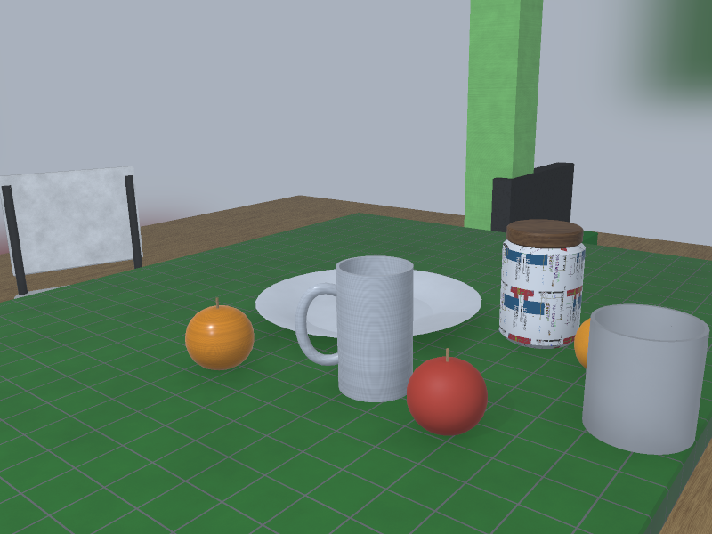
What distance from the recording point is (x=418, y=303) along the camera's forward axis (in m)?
0.806

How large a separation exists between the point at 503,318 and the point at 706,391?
0.198m

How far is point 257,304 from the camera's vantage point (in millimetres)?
755

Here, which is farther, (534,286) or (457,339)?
(457,339)

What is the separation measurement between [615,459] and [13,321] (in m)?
0.666

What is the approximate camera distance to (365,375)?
1.838 feet

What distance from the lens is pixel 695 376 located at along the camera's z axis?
47.0 cm

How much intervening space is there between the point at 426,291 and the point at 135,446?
431 millimetres

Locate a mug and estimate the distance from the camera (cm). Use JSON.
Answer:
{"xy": [368, 327], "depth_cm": 54.8}

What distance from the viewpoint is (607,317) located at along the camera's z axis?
1.740 ft

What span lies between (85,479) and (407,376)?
26.4 centimetres

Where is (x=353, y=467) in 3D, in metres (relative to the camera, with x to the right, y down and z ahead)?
(-0.002, 0.143, 0.470)

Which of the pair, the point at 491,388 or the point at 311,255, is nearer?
the point at 491,388

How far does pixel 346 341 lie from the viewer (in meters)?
0.562

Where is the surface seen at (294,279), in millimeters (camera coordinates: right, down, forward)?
(-80, 17, 854)

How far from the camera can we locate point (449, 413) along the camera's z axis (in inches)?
19.01

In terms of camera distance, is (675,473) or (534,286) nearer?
(675,473)

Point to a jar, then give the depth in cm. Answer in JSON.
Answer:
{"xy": [541, 283], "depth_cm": 64.9}

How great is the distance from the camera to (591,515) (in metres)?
0.414
